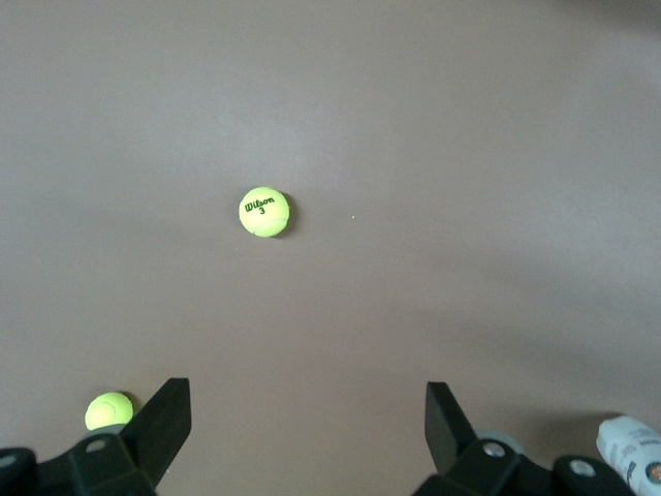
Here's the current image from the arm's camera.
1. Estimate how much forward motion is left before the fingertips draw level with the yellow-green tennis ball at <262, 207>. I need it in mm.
376
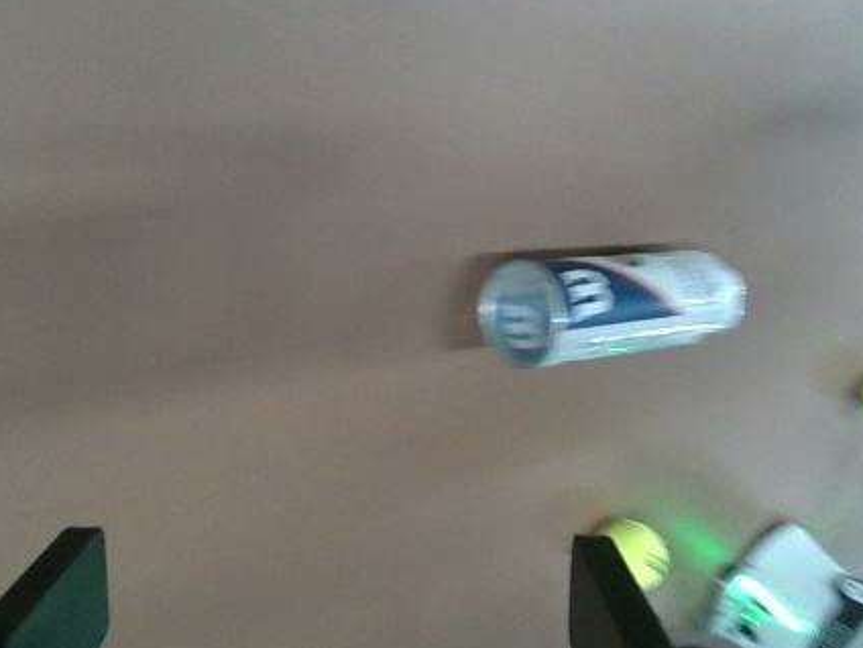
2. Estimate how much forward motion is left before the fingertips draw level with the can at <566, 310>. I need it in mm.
385
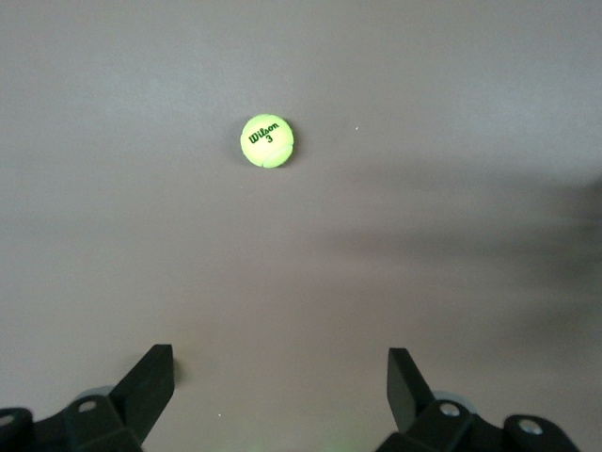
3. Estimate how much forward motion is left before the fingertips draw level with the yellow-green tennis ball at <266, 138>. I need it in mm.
300
